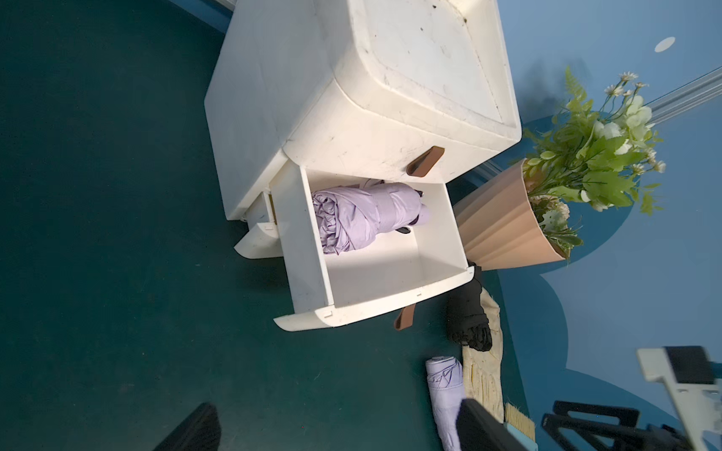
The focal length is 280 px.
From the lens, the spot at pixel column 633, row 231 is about 617 millimeters away.
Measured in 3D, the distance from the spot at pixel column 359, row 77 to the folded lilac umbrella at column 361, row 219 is 132 millimeters.
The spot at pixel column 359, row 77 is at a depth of 177 millimeters.
